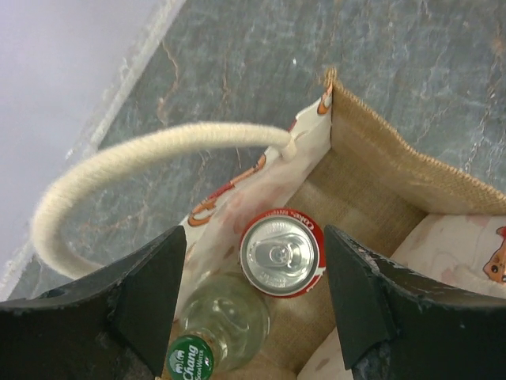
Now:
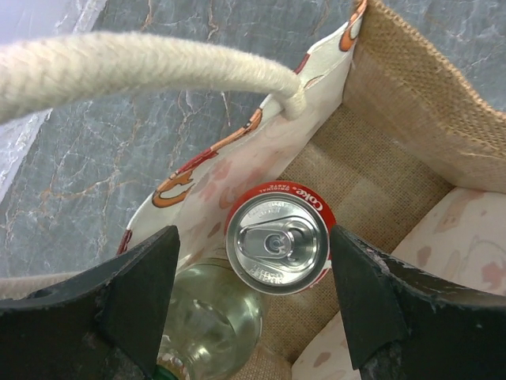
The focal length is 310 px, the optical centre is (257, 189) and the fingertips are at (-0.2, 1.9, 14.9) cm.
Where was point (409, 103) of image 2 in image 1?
[372, 149]
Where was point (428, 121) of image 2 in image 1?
[385, 161]
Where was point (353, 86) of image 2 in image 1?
[335, 136]
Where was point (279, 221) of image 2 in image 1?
[281, 237]
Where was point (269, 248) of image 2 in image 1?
[274, 258]
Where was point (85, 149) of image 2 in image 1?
[120, 188]
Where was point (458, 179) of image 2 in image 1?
[424, 205]
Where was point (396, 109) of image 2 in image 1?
[366, 153]
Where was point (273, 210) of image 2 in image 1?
[276, 229]
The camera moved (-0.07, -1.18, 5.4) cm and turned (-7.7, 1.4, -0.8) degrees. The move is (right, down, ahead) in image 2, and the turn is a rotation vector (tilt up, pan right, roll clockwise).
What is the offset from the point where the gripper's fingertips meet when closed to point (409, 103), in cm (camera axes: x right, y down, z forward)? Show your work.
Same point in image 1: (372, 149)
Lens distortion: small
Corrected for the turn = (372, 149) rotated by (7.7, -1.4, 0.8) degrees = (367, 108)
Shift in x = 367 − 409 = -42 px
Pixels from centre = 367 − 257 = 110 px
Depth = (focal length × move right − pixels from centre × move ahead) / shift = (310 × (-0.07) − 110 × 5.4) / (-42) = (-21.7 − 594) / (-42) = -615.7 / (-42) = 14.7 cm
Right of the camera = (x − centre x) × depth / focal length = (409 − 257) × 14.7 / 310 = 7.2 cm
Down from the camera = (y − centre y) × depth / focal length = (103 − 189) × 14.7 / 310 = -4.1 cm
From the fingertips = (right, down, depth) − fingertips = (7.2, -4.1, 14.7) − (-0.2, 1.9, 14.9) = (7.4, -6.0, -0.2) cm
Between the fingers? no
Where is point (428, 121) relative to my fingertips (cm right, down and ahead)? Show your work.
Same point in image 1: (385, 161)
Lens distortion: small
Corrected for the turn = (385, 161) rotated by (7.7, -1.4, 0.8) degrees = (379, 120)
Shift in x = 379 − 428 = -49 px
Pixels from centre = 379 − 257 = 122 px
Depth = (focal length × move right − pixels from centre × move ahead) / shift = (310 × (-0.07) − 122 × 5.4) / (-49) = (-21.7 − 658.8) / (-49) = -680.5 / (-49) = 13.9 cm
Right of the camera = (x − centre x) × depth / focal length = (428 − 257) × 13.9 / 310 = 7.7 cm
Down from the camera = (y − centre y) × depth / focal length = (121 − 189) × 13.9 / 310 = -3.0 cm
From the fingertips = (right, down, depth) − fingertips = (7.7, -3.0, 13.9) − (-0.2, 1.9, 14.9) = (7.9, -4.9, -1.0) cm
Between the fingers? no
